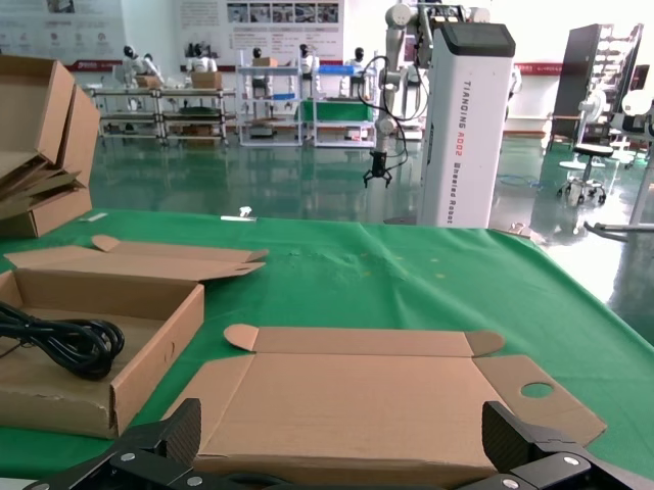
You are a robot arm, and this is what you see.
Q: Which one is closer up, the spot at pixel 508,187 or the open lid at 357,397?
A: open lid at 357,397
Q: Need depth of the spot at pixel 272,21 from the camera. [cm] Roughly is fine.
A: 569
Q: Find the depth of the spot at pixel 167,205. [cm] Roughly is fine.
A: 325
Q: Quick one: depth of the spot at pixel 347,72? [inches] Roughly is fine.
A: 212
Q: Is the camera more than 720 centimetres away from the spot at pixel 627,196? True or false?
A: false
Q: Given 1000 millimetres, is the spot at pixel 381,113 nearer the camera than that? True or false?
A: false
